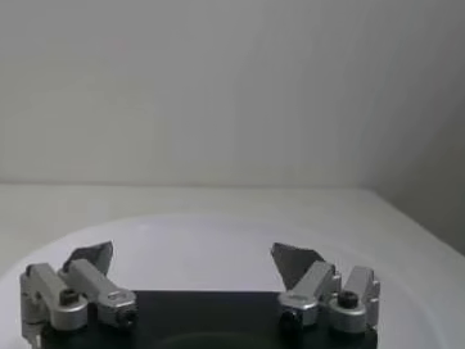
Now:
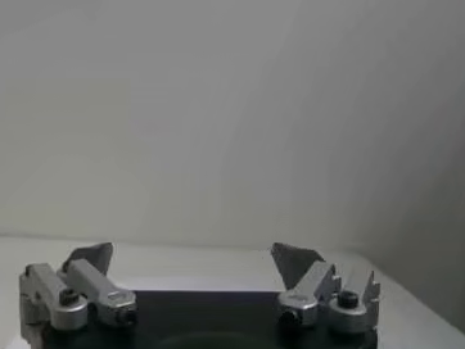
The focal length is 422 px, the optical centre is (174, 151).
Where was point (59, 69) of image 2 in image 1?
[51, 9]
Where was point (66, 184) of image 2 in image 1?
[66, 128]
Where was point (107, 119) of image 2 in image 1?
[103, 60]
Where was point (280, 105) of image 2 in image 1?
[285, 36]
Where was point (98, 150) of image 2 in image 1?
[96, 93]
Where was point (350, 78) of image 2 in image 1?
[360, 2]
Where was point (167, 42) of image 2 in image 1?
out of view
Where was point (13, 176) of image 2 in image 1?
[13, 123]
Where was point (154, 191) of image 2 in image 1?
[156, 132]
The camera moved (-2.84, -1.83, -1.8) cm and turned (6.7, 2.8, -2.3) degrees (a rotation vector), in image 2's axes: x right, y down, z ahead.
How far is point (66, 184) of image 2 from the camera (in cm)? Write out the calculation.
In image 1: (66, 128)
Lens distortion: small
Without the rotation = (66, 128) rotated by (-6.7, -2.8, 2.3) degrees = (44, 173)
Parallax in x = 44 − 66 = -22 px
Pixels from centre = 44 − 174 = -130 px
Depth = (focal length × move right − pixels from centre × move ahead) ÷ parallax = (422 × (-2.84) − (-130) × (-1.8)) ÷ (-22) = (-1198.48 − 234) ÷ (-22) = -1432.48 ÷ (-22) = 65.1 cm
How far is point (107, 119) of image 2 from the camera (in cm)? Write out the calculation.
In image 1: (103, 60)
Lens distortion: small
Without the rotation = (103, 60) rotated by (-6.7, -2.8, 2.3) degrees = (86, 107)
Parallax in x = 86 − 107 = -21 px
Pixels from centre = 86 − 174 = -88 px
Depth = (focal length × move right − pixels from centre × move ahead) ÷ parallax = (422 × (-2.84) − (-88) × (-1.8)) ÷ (-21) = (-1198.48 − 158.4) ÷ (-21) = -1356.88 ÷ (-21) = 64.6 cm
